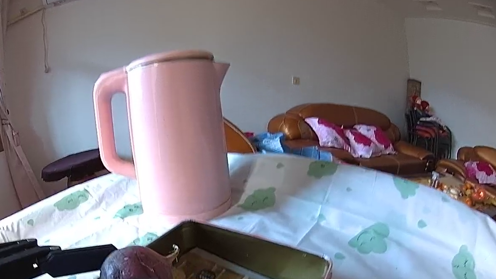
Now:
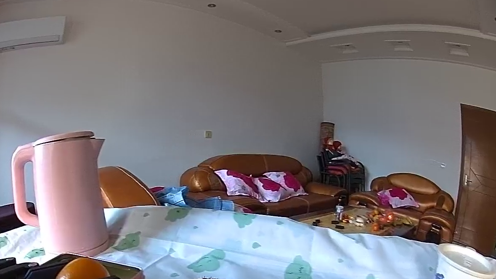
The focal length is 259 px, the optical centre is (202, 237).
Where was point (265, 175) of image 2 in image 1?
[355, 128]
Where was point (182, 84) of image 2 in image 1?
[265, 28]
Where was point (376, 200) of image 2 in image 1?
[463, 171]
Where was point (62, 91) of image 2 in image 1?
[134, 35]
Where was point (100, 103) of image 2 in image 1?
[179, 46]
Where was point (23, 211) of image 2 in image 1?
[110, 156]
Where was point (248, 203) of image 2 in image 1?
[342, 156]
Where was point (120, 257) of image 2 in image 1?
[257, 223]
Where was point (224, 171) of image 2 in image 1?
[315, 120]
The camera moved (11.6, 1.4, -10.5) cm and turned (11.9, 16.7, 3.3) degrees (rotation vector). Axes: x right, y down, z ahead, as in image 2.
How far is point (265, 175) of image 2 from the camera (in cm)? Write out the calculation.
In image 1: (355, 128)
Lens distortion: too large to triangulate
Estimated depth ≈ 300.0 cm
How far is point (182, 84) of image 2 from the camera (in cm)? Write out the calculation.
In image 1: (265, 28)
Lens distortion: too large to triangulate
Estimated depth ≈ 258.0 cm
